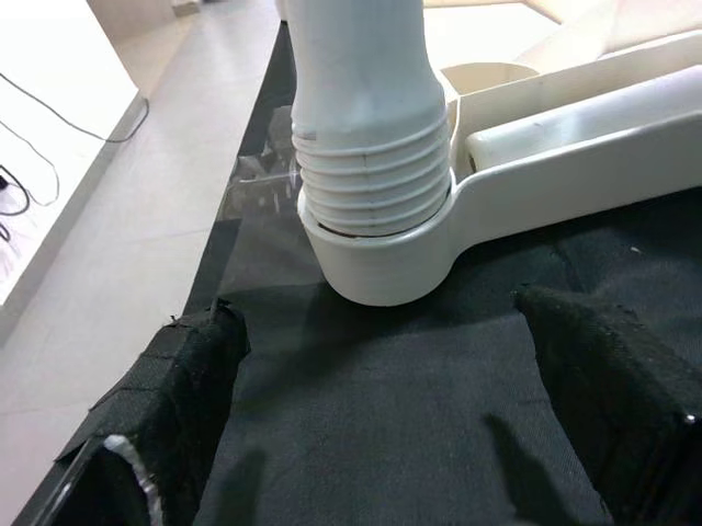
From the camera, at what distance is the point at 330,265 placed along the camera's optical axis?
0.698 feet

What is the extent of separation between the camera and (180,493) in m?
0.071

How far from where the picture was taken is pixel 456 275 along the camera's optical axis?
0.235 meters

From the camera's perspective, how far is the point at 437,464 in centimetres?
17.2

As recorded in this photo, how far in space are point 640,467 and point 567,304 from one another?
3.0 centimetres

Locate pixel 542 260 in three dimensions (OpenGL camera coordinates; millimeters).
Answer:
(99, 1, -233)

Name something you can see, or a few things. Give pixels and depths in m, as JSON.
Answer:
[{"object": "threaded joint", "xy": [374, 181], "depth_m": 0.166}]

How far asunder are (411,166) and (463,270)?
0.295ft

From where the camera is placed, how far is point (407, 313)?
0.742 feet

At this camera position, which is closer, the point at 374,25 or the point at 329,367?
the point at 374,25

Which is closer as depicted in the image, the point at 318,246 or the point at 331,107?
the point at 331,107

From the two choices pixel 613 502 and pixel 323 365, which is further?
pixel 323 365

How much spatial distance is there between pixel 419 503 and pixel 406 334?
7.7 cm

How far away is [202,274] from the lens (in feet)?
0.930

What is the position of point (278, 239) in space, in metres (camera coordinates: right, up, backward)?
(-0.049, 0.014, -0.285)

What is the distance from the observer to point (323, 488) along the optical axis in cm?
17.3

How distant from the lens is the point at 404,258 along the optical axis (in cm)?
19.4

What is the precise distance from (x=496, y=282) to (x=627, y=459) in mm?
165
